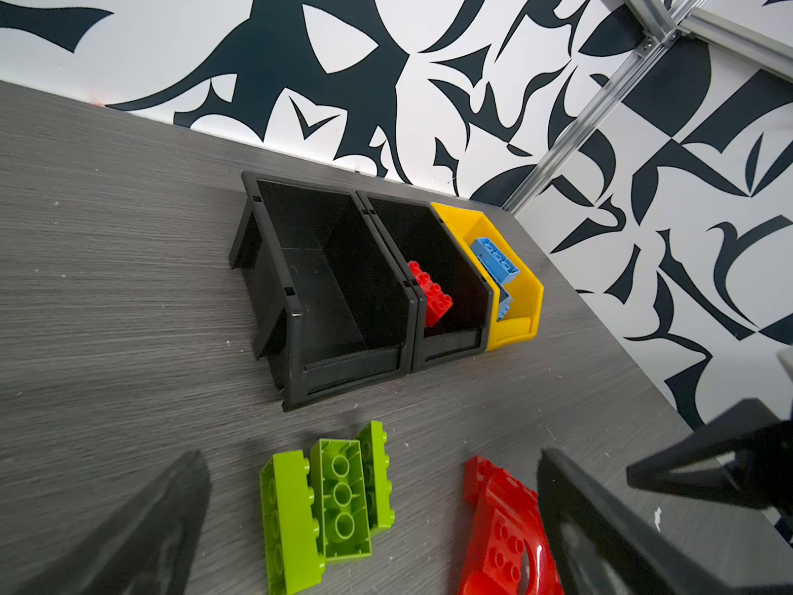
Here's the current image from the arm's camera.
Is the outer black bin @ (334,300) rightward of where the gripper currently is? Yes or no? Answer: No
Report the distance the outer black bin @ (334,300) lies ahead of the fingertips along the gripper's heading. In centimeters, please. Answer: 24.9 centimeters
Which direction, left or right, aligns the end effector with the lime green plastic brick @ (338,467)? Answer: Left
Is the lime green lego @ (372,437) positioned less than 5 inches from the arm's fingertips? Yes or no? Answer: No
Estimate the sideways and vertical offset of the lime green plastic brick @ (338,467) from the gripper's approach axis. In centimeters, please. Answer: Left: 1.9 centimeters, down: 12.7 centimeters
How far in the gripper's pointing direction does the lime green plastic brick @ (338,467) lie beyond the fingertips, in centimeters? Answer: 9.3 centimeters
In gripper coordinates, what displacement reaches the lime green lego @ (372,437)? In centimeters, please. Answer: Right: 0.5 centimeters, down: 11.8 centimeters, forward: 10.9 centimeters
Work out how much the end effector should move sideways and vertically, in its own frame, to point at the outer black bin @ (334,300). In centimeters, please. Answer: Left: 3.3 centimeters, down: 9.2 centimeters
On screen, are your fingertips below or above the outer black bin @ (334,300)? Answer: Below
